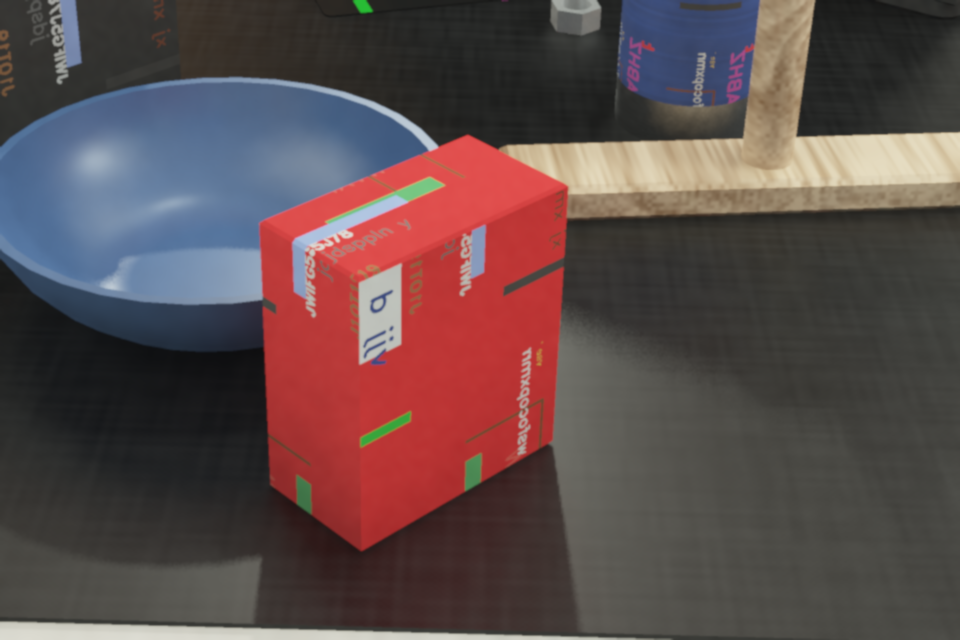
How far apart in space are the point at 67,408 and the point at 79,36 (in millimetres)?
149

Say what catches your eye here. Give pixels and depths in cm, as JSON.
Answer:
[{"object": "bowl", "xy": [179, 199], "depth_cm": 52.9}]

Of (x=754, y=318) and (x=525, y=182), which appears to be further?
(x=754, y=318)

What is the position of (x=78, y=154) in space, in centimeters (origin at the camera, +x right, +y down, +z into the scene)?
(-11.4, -4.7, 51.8)

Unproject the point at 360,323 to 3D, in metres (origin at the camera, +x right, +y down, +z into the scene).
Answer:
(-0.025, 0.001, 0.377)

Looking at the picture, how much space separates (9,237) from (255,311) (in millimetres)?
82

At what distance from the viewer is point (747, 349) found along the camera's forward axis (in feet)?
1.591

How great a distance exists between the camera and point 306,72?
0.621m

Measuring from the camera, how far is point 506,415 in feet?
1.405

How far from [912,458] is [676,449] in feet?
0.190

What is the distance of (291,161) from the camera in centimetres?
53.4

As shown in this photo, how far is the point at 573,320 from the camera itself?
49.4cm

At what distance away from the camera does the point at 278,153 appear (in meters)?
0.535

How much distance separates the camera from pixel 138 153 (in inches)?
20.82

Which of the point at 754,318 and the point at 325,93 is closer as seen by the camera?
the point at 754,318

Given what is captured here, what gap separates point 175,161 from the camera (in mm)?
533

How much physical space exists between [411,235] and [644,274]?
0.143 m

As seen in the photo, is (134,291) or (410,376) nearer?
(410,376)
